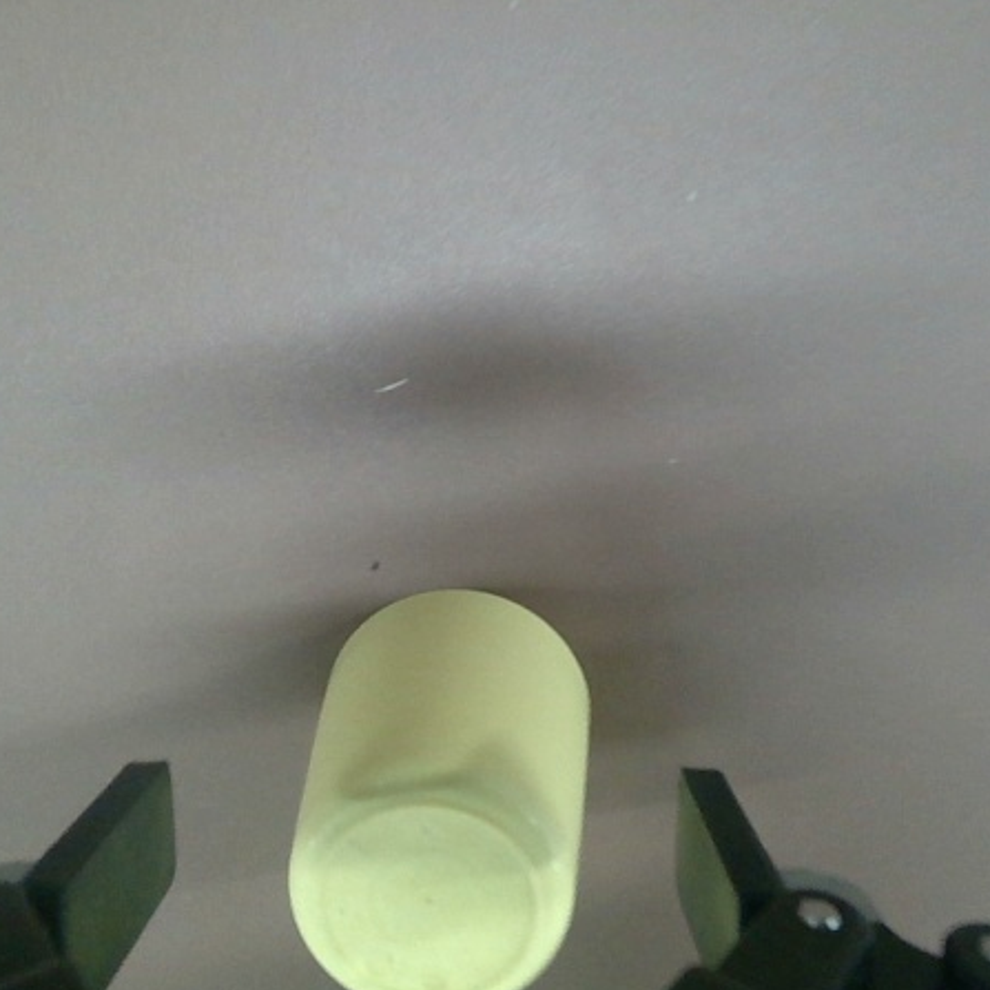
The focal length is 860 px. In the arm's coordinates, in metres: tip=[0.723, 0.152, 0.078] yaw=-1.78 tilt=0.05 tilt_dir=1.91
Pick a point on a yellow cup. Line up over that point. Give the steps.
Yellow cup: at (444, 827)
Going straight down, the gripper lands at: (434, 787)
Offset right in the picture ≈ 0.002 m
Offset up in the picture ≈ -0.004 m
Picture right, in the arm's axes = (cos(yaw), sin(yaw)) = (cos(-1.78), sin(-1.78)) = (-0.208, -0.978)
Picture up, in the arm's axes = (-sin(yaw), cos(yaw)) = (0.978, -0.208)
Move = offset right × picture right + offset up × picture up = 0.002 × (-0.208, -0.978) + (-0.004) × (0.978, -0.208) = (-0.004, -0.001) m
New position = tip + move = (0.723, 0.152) + (-0.004, -0.001) = (0.719, 0.151) m
Distance to move = √((-0.004)² + (-0.001)²) = 0.004 m
Lined up before moving (within 0.02 m)? 0.004 < 0.02, so yes
